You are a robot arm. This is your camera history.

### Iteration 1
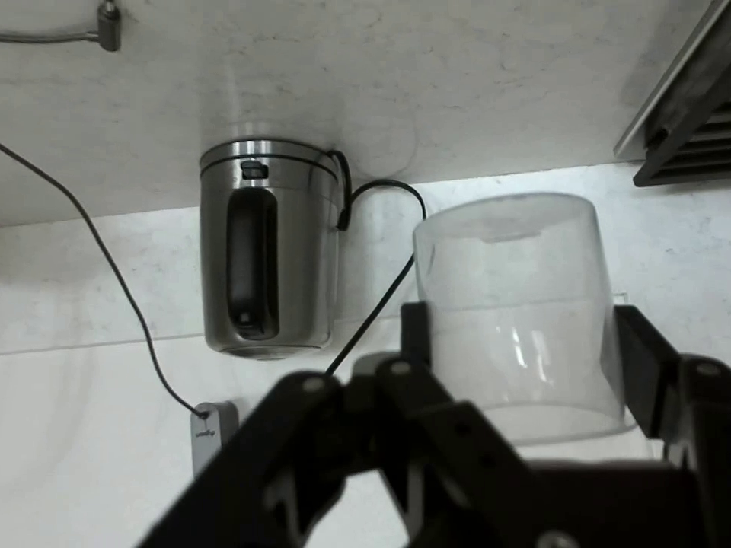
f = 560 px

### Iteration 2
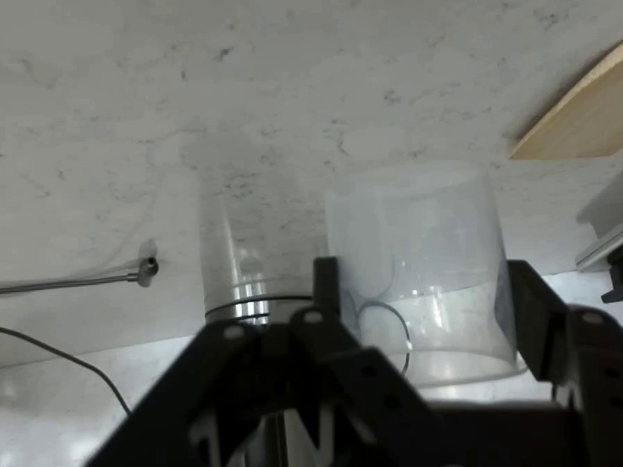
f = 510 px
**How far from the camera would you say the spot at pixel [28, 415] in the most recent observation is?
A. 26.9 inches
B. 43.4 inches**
A

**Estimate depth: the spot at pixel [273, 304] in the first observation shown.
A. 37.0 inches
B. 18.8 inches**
B

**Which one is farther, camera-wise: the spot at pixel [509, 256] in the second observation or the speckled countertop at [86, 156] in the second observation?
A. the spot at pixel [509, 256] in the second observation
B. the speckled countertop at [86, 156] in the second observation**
A

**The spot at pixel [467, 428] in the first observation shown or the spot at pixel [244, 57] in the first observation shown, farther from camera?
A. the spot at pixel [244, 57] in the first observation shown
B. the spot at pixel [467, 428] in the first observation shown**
A

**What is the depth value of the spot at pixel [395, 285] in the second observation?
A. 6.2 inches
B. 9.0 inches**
A

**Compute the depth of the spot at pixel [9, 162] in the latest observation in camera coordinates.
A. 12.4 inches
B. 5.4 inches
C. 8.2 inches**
C

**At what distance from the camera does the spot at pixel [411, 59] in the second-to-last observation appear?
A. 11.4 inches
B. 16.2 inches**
B

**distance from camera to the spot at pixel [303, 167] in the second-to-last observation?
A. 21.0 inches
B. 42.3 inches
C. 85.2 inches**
A

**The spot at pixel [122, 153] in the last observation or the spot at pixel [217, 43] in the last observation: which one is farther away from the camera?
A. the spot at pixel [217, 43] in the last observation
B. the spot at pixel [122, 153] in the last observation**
B

